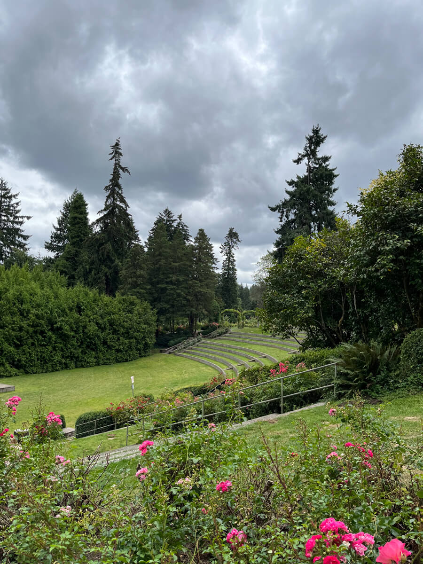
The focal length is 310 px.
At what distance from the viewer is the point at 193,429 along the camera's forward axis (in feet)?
9.19

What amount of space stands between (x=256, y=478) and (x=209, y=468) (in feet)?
1.25

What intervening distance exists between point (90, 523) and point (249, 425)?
4.38m

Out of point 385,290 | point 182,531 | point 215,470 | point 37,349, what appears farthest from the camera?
point 37,349

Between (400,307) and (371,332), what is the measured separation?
4.70ft

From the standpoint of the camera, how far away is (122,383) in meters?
17.9

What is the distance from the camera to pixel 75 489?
2221 millimetres

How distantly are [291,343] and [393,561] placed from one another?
21.8m

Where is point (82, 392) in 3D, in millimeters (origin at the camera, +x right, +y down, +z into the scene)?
(-6848, 5850, 16328)

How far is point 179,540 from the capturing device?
186 cm

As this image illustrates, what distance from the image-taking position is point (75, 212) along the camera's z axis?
111 feet

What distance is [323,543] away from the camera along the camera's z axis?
4.44 ft

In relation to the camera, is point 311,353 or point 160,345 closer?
point 311,353

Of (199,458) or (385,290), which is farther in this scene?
(385,290)

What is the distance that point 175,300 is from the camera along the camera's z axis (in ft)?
98.2

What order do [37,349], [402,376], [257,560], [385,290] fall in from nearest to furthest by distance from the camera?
1. [257,560]
2. [402,376]
3. [385,290]
4. [37,349]

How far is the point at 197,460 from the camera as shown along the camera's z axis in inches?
89.7

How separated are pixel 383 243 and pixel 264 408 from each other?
4744 millimetres

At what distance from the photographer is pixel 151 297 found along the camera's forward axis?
30.6 meters

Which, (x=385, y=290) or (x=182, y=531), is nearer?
(x=182, y=531)

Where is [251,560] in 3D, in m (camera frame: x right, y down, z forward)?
(0.20, 1.35, 1.49)

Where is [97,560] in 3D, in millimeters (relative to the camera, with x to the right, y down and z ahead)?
(-678, 1648, 1823)

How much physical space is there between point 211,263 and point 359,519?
103ft
